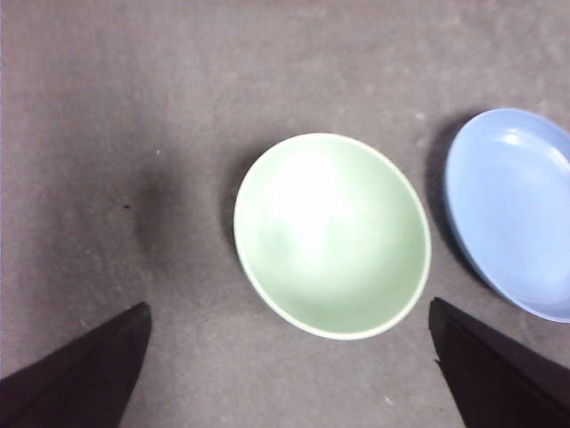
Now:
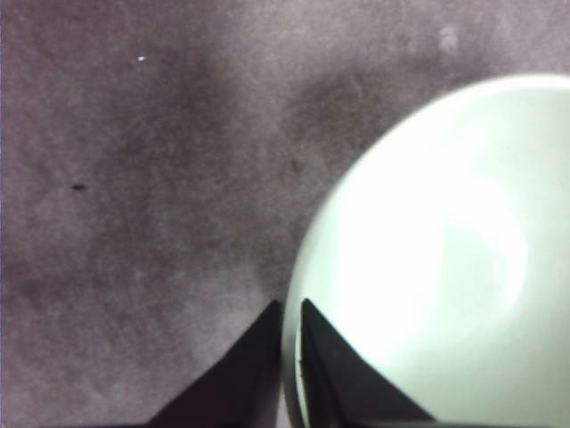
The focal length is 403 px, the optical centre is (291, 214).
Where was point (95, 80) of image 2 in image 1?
[137, 161]
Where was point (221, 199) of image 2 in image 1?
[195, 213]
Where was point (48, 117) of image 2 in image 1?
[115, 176]
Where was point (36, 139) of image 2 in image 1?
[108, 185]
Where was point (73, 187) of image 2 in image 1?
[124, 206]
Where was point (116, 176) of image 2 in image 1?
[144, 201]
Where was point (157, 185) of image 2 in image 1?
[163, 206]
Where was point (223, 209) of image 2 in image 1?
[196, 218]
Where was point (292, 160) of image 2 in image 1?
[230, 195]
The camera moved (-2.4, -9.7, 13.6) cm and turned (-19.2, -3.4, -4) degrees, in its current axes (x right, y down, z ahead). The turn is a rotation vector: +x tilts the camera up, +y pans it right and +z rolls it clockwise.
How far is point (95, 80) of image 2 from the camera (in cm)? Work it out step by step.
Same point in image 1: (137, 161)
Lens distortion: small
Without the rotation = (137, 161) rotated by (19.2, 3.4, 4) degrees = (158, 3)
Disparity in y = 3 − 80 = -77 px
Pixels from centre = 3 − 214 = -211 px
Depth = (focal length × move down − pixels from centre × move ahead) ÷ disparity = (403 × (-9.7) − (-211) × 13.6) ÷ (-77) = (-3909.1 − (-2869.6)) ÷ (-77) = -1039.5 ÷ (-77) = 13.5 cm
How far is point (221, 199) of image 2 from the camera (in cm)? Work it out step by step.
Same point in image 1: (195, 213)
Lens distortion: small
Without the rotation = (195, 213) rotated by (19.2, 3.4, 4) degrees = (220, 67)
Disparity in y = 67 − 199 = -132 px
Pixels from centre = 67 − 214 = -147 px
Depth = (focal length × move down − pixels from centre × move ahead) ÷ disparity = (403 × (-9.7) − (-147) × 13.6) ÷ (-132) = (-3909.1 − (-1999.2)) ÷ (-132) = -1909.9 ÷ (-132) = 14.5 cm
